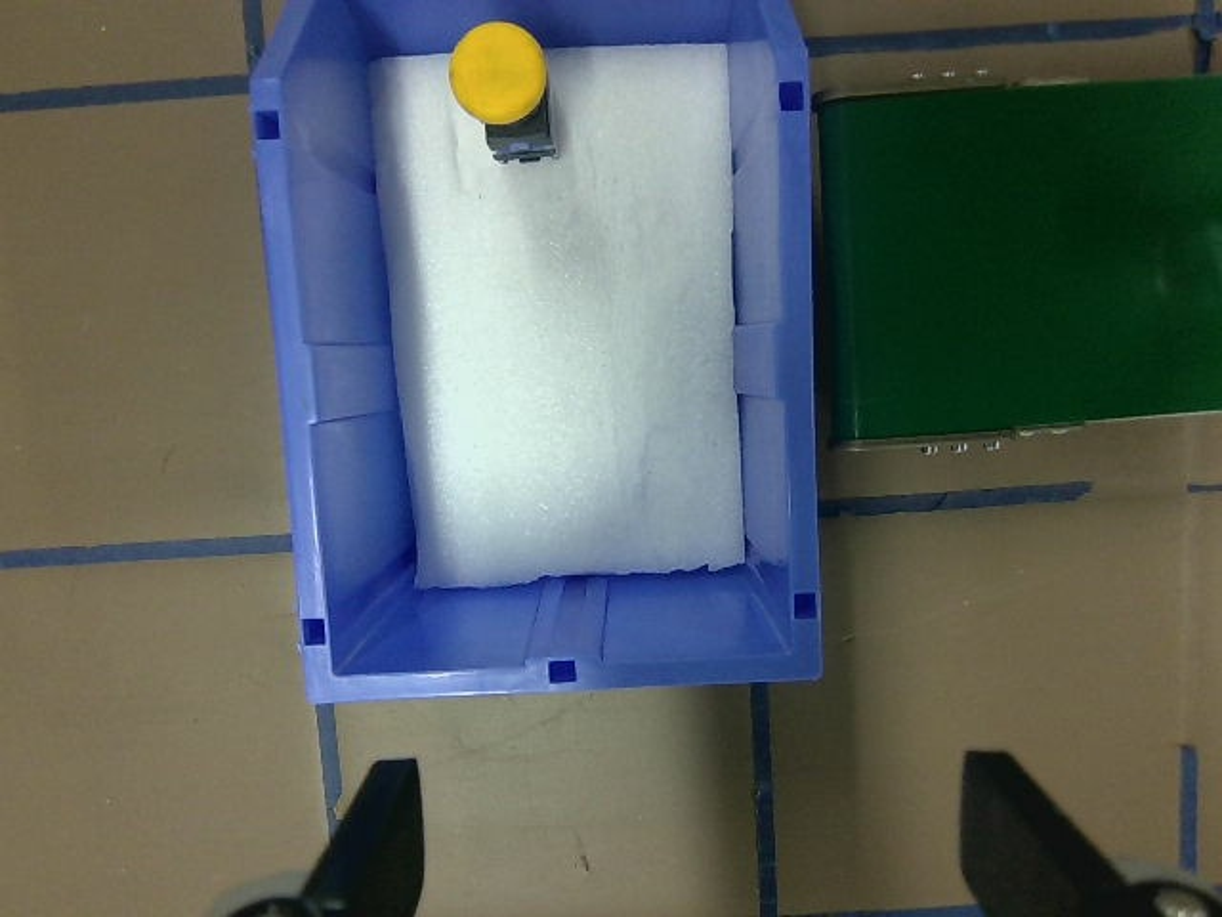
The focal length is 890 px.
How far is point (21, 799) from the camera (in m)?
0.49
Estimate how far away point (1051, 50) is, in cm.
44.7
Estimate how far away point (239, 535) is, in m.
0.47
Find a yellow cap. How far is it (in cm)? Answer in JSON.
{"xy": [499, 67], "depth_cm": 34.2}
